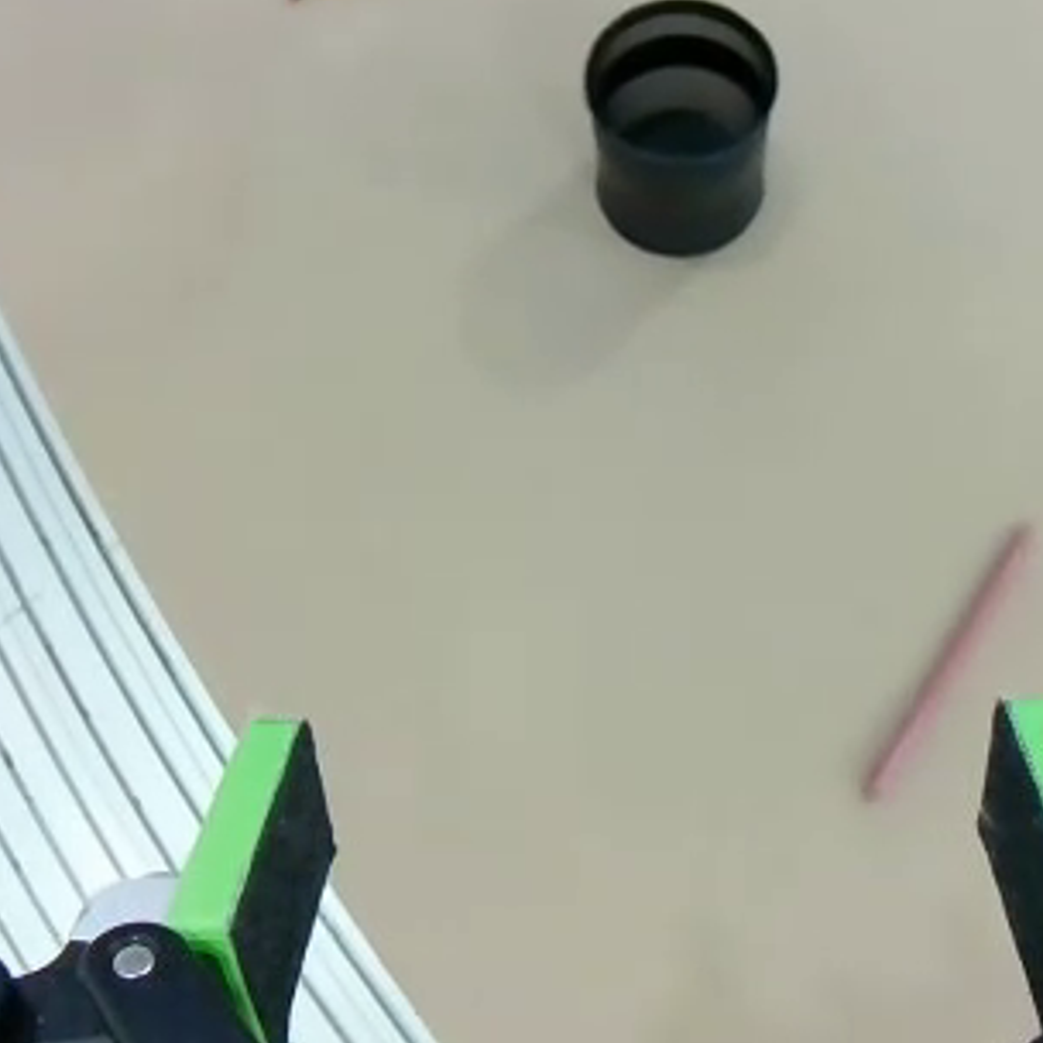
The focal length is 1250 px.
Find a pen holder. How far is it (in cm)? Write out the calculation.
Position in the image: (684, 80)
Edges: (681, 1), (681, 255)
Size in the image = 255 - 1 = 254 px
Actual size ≈ 11.9 cm
Distance from the camera = focal length · actual size / size in the image = 1250 · 11.9 / 254 = 58.6 cm
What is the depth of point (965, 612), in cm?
54.1
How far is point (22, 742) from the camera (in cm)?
66.6
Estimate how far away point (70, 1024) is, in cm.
9.0
